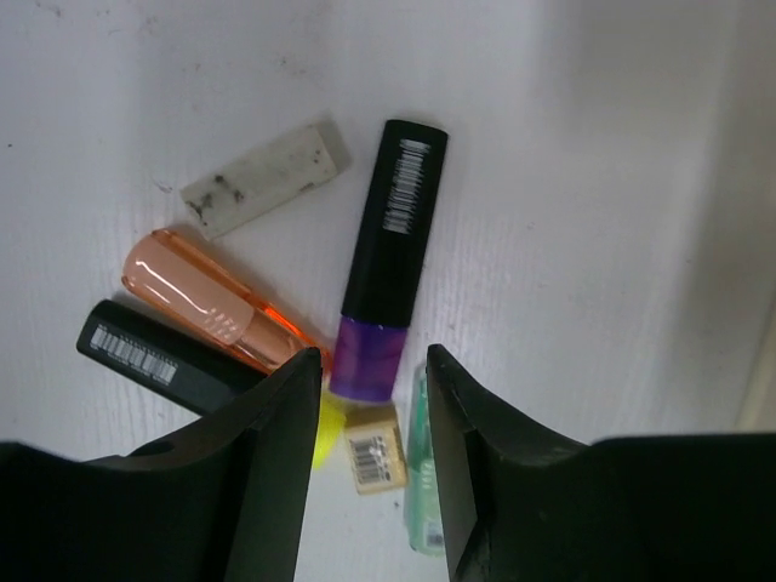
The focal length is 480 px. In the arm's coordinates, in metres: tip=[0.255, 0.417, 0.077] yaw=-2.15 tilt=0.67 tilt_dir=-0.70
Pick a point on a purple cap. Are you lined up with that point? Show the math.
Purple cap: at (367, 352)
Going straight down, the gripper lands at: (369, 330)
Gap right in the picture ≈ -0.001 m
Gap up in the picture ≈ -0.009 m
Picture right, in the arm's axes = (cos(yaw), sin(yaw)) = (cos(-2.15), sin(-2.15)) = (-0.547, -0.837)
Picture up, in the arm's axes = (-sin(yaw), cos(yaw)) = (0.837, -0.547)
Move = gap right * picture right + gap up * picture up = -0.001 * (-0.547, -0.837) + (-0.009) * (0.837, -0.547) = (-0.007, 0.006) m
Goal = tip + move = (0.255, 0.417) + (-0.007, 0.006) = (0.248, 0.423) m
Distance to move = sqrt((-0.007)^2 + 0.006^2) = 0.009 m
Lined up (within 0.02 m)? 0.009 < 0.02, so yes
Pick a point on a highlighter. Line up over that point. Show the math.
Highlighter: at (381, 291)
Going straight down, the gripper lands at: (369, 330)
Gap right in the picture ≈ 0.004 m
Gap up in the picture ≈ 0.014 m
Picture right, in the arm's axes = (cos(yaw), sin(yaw)) = (cos(-2.15), sin(-2.15)) = (-0.547, -0.837)
Picture up, in the arm's axes = (-sin(yaw), cos(yaw)) = (0.837, -0.547)
Move = gap right * picture right + gap up * picture up = 0.004 * (-0.547, -0.837) + 0.014 * (0.837, -0.547) = (0.010, -0.011) m
Goal = tip + move = (0.255, 0.417) + (0.010, -0.011) = (0.265, 0.406) m
Distance to move = sqrt(0.010^2 + (-0.011)^2) = 0.015 m
Lined up before moving (within 0.02 m)? 0.015 < 0.02, so yes
